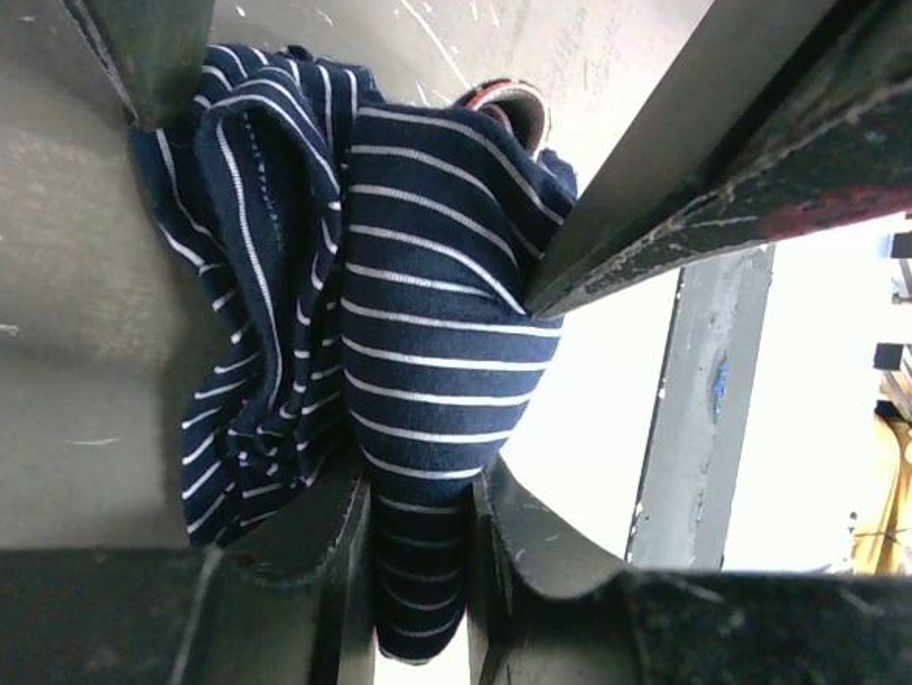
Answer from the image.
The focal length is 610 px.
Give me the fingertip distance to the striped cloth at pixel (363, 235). About 65 millimeters.
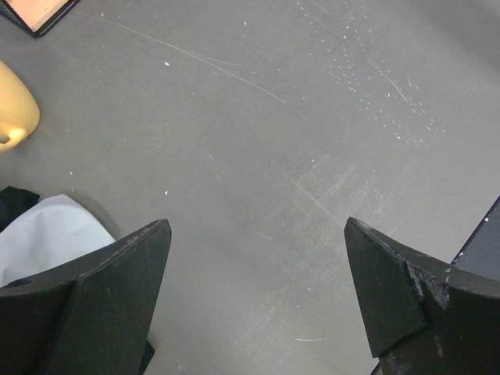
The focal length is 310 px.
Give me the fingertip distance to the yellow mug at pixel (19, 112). About 299 millimeters.
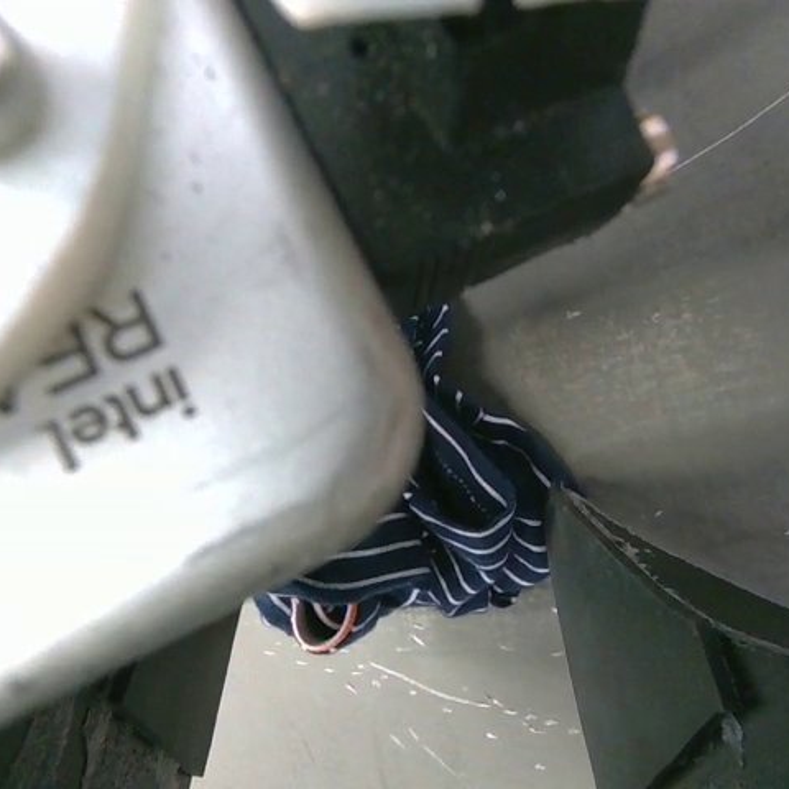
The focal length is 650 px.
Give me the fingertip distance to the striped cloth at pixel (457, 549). About 20 millimeters.
